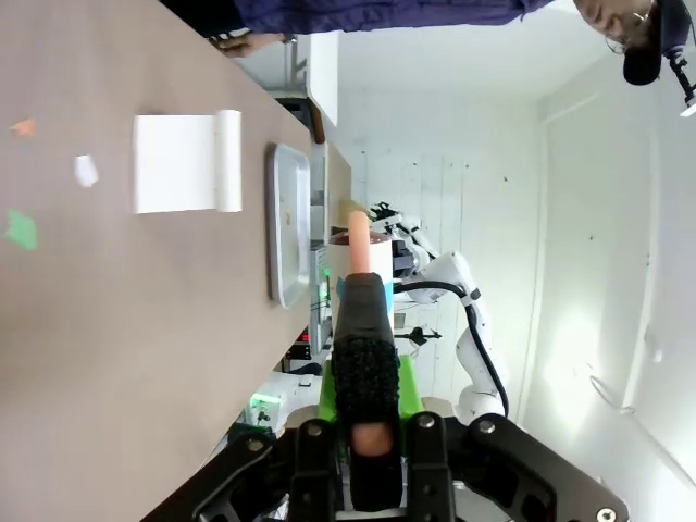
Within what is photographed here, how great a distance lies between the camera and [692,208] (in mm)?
1399

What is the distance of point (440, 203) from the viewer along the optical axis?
138.63 inches

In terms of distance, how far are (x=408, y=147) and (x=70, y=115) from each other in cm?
354.8

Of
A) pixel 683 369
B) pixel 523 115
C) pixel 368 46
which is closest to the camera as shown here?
pixel 683 369

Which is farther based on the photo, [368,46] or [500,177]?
[500,177]

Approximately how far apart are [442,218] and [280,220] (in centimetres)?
286.7

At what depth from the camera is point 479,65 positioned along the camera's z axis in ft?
9.149

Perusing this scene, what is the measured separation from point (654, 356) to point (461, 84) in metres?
2.716

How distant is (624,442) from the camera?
6.014ft

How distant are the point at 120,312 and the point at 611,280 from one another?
103.96 inches

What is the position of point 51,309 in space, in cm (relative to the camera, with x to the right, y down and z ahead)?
(-23.6, 2.2, 24.0)

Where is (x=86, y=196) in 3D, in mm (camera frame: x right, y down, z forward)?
(-231, -73, 276)

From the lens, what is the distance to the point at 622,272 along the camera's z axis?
80.80 inches

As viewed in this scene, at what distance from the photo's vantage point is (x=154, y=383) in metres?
0.390

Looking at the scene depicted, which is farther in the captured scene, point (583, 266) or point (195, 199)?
point (583, 266)

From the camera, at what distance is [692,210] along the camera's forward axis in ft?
4.588

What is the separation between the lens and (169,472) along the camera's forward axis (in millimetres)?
401

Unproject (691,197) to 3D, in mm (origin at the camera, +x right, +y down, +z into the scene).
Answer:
(1655, -414, 1400)

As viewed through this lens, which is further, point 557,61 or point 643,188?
point 557,61

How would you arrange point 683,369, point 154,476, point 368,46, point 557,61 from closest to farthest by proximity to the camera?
point 154,476 < point 683,369 < point 557,61 < point 368,46

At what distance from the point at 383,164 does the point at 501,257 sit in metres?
1.404

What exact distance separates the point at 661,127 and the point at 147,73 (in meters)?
2.334

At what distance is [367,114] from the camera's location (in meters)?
3.561
